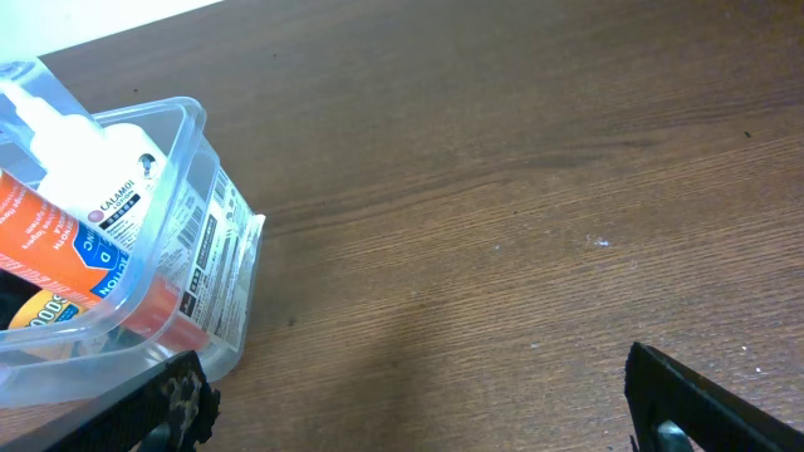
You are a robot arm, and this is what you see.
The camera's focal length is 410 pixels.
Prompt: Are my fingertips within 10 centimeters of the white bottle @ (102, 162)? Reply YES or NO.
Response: NO.

